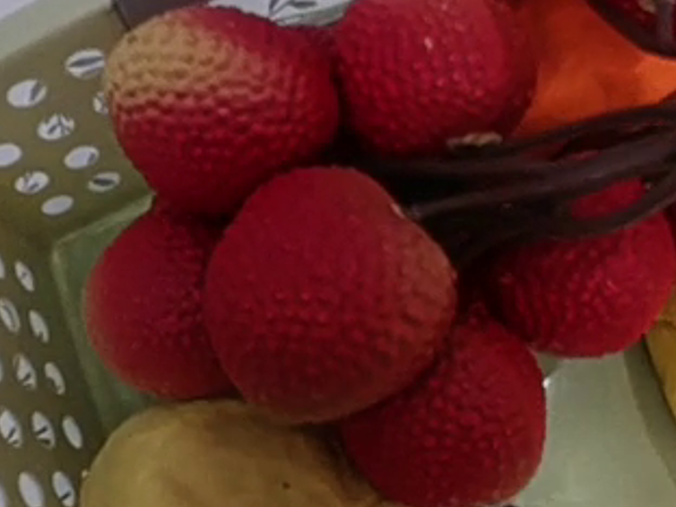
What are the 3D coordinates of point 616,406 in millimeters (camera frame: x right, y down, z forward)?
(76, 41, 187)

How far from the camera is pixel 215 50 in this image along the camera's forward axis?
110 mm

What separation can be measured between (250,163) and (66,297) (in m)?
0.114

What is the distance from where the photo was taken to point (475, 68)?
112 millimetres

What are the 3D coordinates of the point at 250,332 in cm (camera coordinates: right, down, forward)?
(-1.2, 1.1, 10.1)

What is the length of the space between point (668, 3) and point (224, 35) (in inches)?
2.73

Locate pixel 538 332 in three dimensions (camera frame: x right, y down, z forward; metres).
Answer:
(0.035, 0.014, 0.125)

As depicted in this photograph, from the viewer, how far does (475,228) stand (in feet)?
0.380

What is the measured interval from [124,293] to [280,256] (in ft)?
0.143

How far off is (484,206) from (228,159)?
0.040 m

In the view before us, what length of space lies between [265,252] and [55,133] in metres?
0.092

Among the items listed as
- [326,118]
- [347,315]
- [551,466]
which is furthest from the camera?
[551,466]

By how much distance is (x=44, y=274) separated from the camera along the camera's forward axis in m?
0.199

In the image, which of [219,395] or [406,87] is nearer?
[406,87]

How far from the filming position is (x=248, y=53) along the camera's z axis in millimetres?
111

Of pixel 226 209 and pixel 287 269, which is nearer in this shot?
pixel 287 269

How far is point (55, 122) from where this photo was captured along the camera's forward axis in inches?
6.42

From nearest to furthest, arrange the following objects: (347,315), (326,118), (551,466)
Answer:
(347,315) < (326,118) < (551,466)

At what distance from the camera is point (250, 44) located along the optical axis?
11.2cm

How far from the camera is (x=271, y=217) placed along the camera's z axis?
0.103 metres

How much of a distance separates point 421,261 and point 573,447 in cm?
11.2

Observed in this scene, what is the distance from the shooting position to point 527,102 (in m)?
0.121

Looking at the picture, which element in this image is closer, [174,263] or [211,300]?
[211,300]
